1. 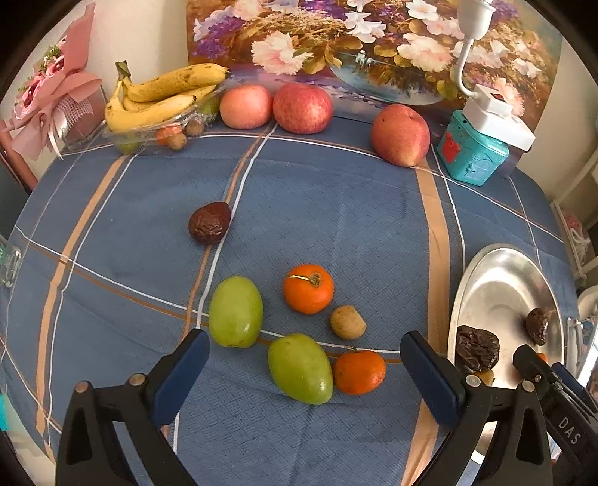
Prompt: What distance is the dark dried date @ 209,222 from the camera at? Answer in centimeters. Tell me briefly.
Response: Maybe 17.2 cm.

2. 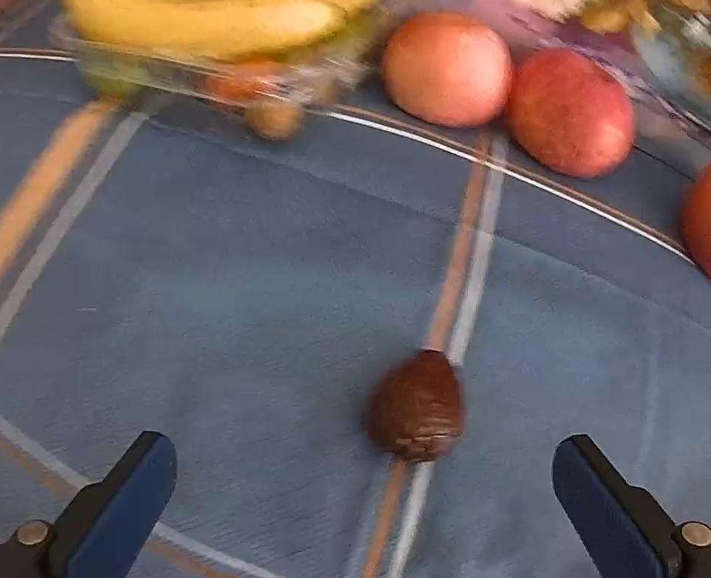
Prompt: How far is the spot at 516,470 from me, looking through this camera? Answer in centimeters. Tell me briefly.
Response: The spot at 516,470 sits about 16.2 cm away.

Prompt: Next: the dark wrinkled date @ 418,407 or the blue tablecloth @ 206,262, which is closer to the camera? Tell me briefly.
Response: Pretty sure it's the dark wrinkled date.

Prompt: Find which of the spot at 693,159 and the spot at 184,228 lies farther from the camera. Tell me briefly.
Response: That would be the spot at 693,159.

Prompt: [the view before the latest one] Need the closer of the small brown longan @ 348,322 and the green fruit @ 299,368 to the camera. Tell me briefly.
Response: The closer one is the green fruit.

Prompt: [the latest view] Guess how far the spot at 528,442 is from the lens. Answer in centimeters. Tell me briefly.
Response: 16.8 cm from the camera.

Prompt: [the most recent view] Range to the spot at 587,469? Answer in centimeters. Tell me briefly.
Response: 8.6 cm or so.

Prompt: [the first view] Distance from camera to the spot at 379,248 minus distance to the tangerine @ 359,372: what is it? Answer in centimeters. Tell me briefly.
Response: Roughly 6.2 cm farther from the camera.

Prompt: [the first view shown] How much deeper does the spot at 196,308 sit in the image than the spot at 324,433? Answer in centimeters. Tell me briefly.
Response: 3.3 cm behind.

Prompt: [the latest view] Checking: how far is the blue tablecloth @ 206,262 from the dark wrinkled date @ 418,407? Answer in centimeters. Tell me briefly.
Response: I get 10.6 cm.

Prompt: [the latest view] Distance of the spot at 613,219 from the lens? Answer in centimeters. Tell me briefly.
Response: That's 22.7 cm.

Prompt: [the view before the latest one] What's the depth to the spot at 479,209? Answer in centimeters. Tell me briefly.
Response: 22.4 cm, roughly.

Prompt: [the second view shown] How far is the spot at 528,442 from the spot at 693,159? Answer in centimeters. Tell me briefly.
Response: About 25.2 cm apart.

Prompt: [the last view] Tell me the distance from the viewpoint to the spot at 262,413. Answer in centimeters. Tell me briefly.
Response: 16.2 cm from the camera.

